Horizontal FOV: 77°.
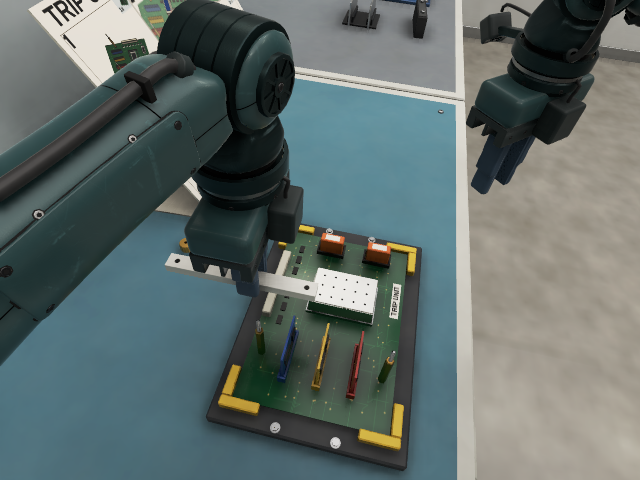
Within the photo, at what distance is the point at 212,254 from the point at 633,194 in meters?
2.400

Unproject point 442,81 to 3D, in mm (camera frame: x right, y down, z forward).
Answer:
(269, -349, 893)

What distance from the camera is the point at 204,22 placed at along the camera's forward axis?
0.207 metres

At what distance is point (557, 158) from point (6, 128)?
7.768 feet

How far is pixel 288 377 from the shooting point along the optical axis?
425 millimetres

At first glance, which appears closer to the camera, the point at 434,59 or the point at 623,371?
the point at 434,59

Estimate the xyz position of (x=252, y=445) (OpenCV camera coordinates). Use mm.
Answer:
(-66, 200, 396)

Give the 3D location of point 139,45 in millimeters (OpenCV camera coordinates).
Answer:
(-228, -246, 514)

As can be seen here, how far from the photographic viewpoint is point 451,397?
43.8 centimetres

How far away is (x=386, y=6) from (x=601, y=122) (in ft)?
6.496

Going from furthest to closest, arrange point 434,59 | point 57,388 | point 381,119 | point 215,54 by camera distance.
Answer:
point 434,59 → point 381,119 → point 57,388 → point 215,54

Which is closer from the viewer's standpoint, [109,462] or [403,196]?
[109,462]

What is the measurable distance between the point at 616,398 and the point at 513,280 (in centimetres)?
50.4

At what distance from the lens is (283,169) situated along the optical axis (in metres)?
0.276

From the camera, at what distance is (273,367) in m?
0.431

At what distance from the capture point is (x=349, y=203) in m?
0.625

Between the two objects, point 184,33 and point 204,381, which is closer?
point 184,33

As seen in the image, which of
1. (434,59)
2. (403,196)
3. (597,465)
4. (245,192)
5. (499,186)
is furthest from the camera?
(499,186)

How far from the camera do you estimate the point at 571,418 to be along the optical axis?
1.284 m

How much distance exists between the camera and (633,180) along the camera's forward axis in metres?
2.096

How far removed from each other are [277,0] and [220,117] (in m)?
1.120

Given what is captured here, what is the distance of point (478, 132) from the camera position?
2301 mm

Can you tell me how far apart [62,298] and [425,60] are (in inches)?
38.25
